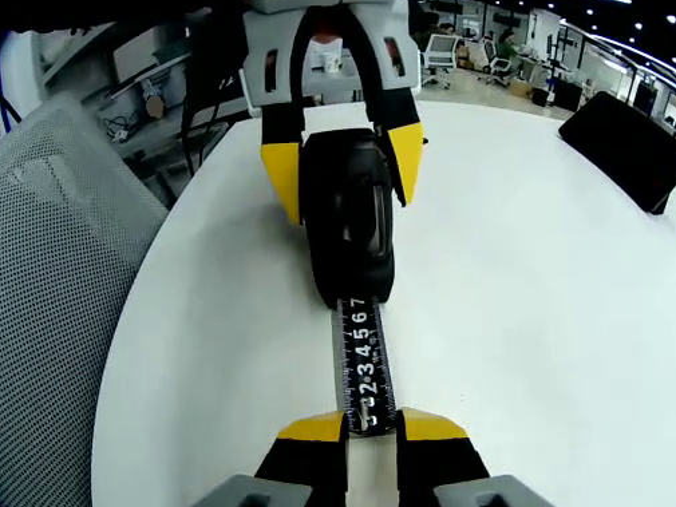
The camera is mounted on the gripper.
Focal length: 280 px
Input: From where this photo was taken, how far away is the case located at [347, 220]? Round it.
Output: 0.13 metres.
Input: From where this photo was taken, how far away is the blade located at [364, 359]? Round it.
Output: 0.13 metres.
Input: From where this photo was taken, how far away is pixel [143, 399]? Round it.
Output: 0.13 metres.
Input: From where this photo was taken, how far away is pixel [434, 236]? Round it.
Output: 0.20 metres.
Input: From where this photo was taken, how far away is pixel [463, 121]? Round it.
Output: 0.38 metres.
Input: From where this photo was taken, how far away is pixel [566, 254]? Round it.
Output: 0.18 metres.
